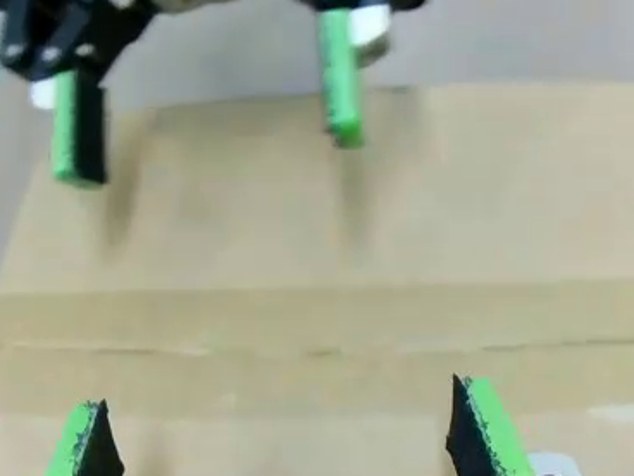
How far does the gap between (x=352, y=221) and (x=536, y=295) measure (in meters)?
0.07

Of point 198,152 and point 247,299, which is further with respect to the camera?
point 198,152

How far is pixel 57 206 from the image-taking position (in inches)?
9.75

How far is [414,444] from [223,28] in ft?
1.25

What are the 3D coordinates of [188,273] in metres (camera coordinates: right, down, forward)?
(-0.046, 0.013, 0.224)

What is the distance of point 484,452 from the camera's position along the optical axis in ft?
0.39

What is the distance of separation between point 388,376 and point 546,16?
1.181 ft

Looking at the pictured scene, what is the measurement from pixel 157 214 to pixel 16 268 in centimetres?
6.2

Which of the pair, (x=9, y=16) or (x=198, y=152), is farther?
(x=198, y=152)

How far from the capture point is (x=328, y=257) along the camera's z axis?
22.2cm

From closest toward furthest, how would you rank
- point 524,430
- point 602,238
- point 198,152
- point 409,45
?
point 524,430
point 602,238
point 198,152
point 409,45

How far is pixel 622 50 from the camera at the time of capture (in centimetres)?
41.5

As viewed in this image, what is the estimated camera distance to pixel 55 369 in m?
0.21

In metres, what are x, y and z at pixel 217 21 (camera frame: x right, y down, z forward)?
(-0.076, -0.173, 0.478)

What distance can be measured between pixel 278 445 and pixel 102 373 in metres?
0.07

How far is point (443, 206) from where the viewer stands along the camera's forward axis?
229 millimetres

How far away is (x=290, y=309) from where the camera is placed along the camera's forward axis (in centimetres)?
21.2

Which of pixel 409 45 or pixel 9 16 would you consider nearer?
pixel 9 16

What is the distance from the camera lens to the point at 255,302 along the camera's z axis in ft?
0.70

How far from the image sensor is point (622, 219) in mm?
218

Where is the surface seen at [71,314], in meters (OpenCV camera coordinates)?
(-0.090, 0.028, 0.218)

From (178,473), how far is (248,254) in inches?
3.23

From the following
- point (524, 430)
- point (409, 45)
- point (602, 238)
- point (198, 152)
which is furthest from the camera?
point (409, 45)
